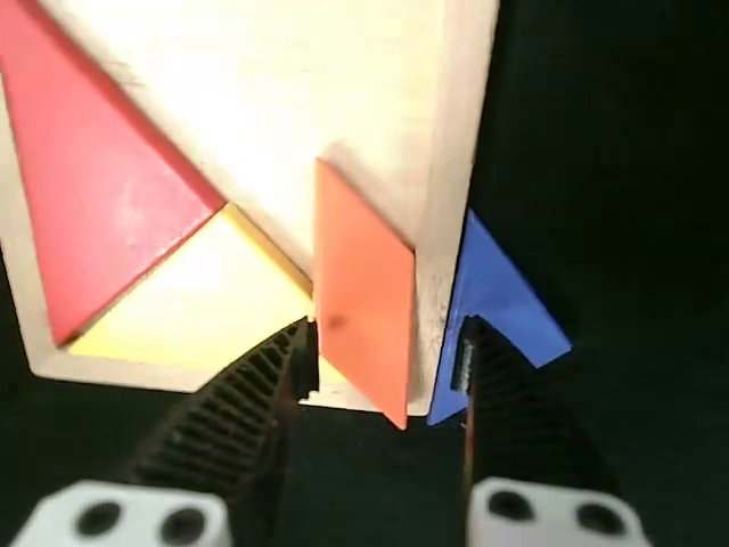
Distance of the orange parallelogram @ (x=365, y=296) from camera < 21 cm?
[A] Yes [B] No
A

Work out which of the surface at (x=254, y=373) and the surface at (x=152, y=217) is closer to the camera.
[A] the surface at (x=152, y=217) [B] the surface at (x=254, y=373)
B

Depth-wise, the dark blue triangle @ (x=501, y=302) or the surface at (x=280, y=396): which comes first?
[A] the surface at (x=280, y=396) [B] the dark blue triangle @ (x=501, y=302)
A

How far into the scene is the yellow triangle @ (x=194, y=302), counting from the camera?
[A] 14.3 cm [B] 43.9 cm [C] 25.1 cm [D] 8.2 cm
A

